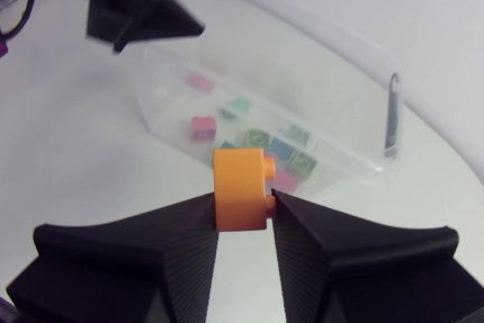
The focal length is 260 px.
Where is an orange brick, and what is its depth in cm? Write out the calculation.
Location: (240, 188)
Endpoints: (244, 147), (244, 230)
Size in the image = 230 − 147 = 83 px
Real size ≈ 3.1 cm
Depth = focal length × real size / size in the image = 260 × 3.1 / 83 = 9.7 cm
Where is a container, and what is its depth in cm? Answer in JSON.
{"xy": [271, 65], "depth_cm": 35.1}
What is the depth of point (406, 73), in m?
0.488
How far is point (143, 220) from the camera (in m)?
0.062
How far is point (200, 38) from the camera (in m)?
0.365
